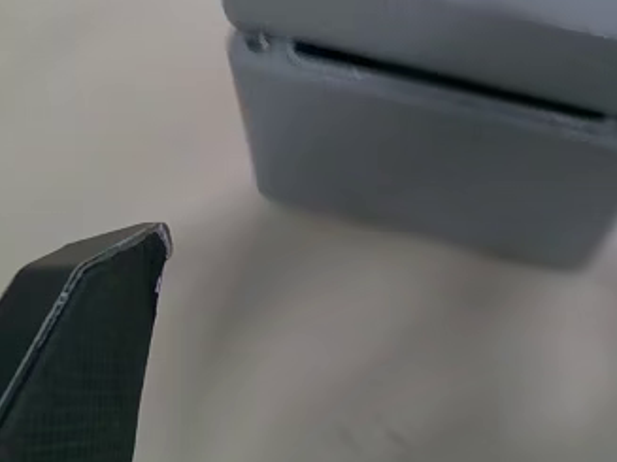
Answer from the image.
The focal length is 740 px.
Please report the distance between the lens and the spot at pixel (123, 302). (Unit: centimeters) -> 8.7 centimeters
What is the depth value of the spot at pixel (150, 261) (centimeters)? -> 9.7 centimeters
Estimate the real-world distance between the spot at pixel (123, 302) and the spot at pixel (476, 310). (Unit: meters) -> 0.079 meters
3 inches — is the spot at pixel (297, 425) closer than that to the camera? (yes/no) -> no
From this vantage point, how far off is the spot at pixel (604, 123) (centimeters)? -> 11.0 centimeters
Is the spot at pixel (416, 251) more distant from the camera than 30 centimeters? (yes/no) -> no
